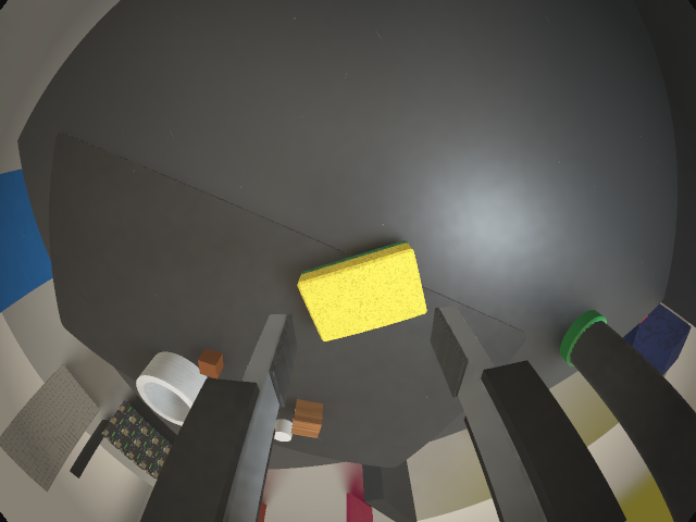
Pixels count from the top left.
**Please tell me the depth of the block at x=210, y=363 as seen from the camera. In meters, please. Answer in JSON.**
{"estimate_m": 0.254}

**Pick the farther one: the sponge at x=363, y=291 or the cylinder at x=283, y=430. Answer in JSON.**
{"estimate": "cylinder"}

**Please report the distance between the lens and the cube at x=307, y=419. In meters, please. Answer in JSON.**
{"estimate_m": 0.276}

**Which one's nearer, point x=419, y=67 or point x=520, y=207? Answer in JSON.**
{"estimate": "point x=419, y=67"}

